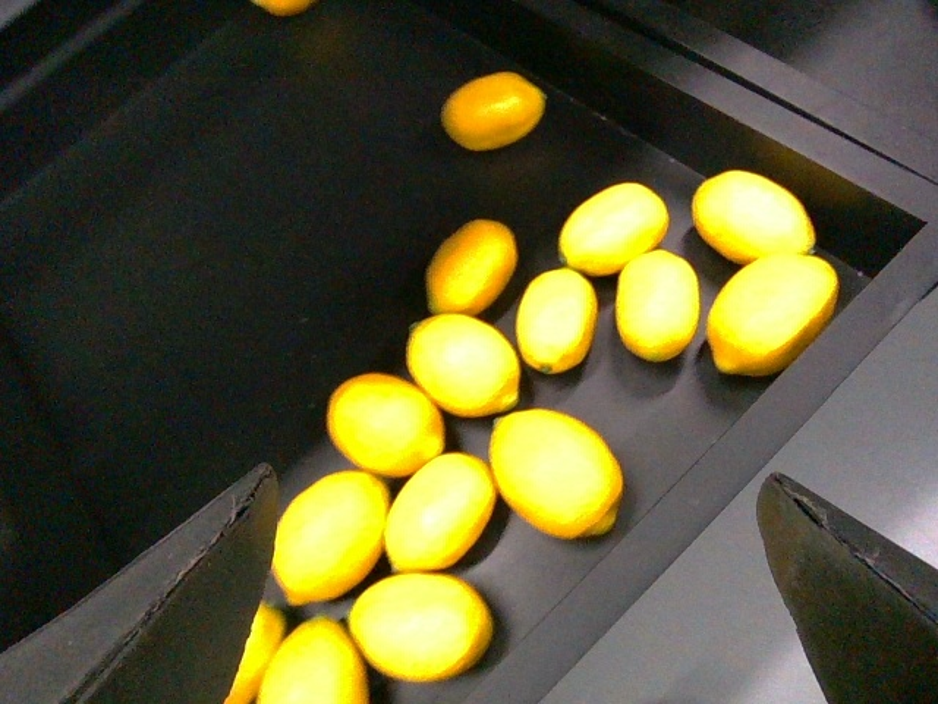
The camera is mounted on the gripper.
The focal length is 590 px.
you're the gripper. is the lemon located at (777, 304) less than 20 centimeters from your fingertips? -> Nope
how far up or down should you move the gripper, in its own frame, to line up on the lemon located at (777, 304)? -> Down: 7.1 centimeters
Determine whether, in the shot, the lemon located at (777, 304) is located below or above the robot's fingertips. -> Above
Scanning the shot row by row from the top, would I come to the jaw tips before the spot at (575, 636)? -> Yep
